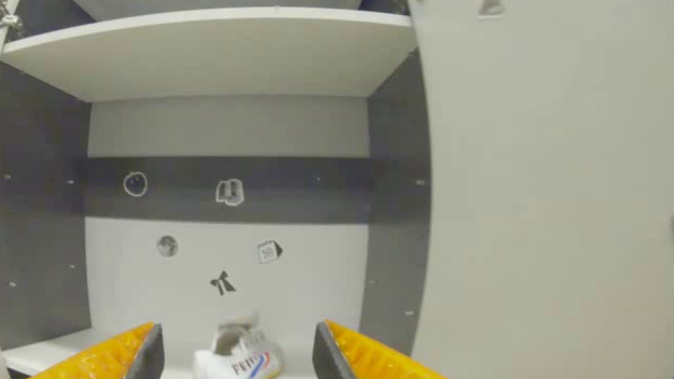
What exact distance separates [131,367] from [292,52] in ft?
1.265

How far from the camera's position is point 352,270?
0.547 m

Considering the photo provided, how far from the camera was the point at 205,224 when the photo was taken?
510mm

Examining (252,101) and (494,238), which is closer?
(494,238)

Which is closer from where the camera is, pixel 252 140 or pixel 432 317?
pixel 432 317

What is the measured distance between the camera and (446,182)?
0.948 ft

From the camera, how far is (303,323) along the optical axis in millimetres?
529

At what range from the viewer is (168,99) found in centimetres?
50.7

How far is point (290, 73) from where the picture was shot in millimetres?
447

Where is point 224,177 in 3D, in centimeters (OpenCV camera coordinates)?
(-17.5, -2.2, 51.8)

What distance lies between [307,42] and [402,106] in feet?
0.469

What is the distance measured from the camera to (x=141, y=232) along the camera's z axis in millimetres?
490

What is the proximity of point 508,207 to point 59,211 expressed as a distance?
21.91 inches

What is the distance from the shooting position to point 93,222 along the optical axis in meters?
0.472

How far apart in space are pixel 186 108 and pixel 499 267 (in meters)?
0.510

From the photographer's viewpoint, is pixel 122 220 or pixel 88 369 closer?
pixel 88 369

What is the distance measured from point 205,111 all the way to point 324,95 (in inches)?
7.80

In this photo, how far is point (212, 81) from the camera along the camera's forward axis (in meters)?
0.455

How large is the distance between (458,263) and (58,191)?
0.529 m

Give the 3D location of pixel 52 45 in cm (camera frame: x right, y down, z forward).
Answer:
(-29.4, -18.9, 24.9)

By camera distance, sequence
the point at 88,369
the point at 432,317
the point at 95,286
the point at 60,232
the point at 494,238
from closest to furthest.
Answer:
the point at 88,369 → the point at 494,238 → the point at 432,317 → the point at 60,232 → the point at 95,286

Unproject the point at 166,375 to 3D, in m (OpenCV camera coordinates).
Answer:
(-0.199, 0.276, 0.342)

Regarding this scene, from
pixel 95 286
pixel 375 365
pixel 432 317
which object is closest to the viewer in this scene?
pixel 375 365
